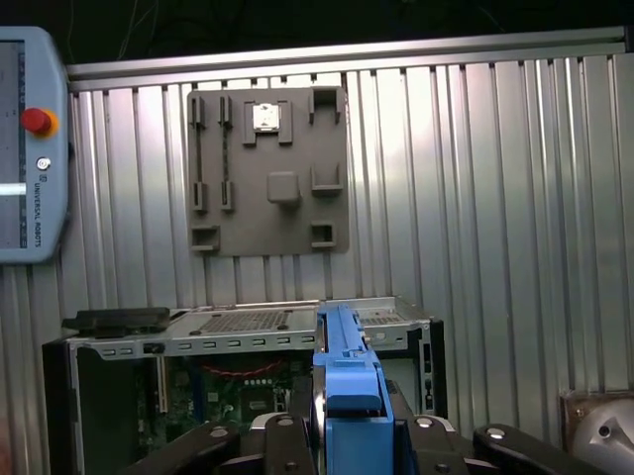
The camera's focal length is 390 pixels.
closer one (the spot at pixel (128, 201), the spot at pixel (363, 367)) - the spot at pixel (363, 367)
further back: the spot at pixel (152, 225) or the spot at pixel (324, 21) - the spot at pixel (324, 21)
depth reading for the spot at pixel (197, 390) - 50.1 cm
direct distance the spot at pixel (23, 362)–the spot at pixel (128, 201) - 25.9 cm
estimated 3D distance, the spot at pixel (554, 390) to the spot at pixel (363, 367) - 51.3 cm
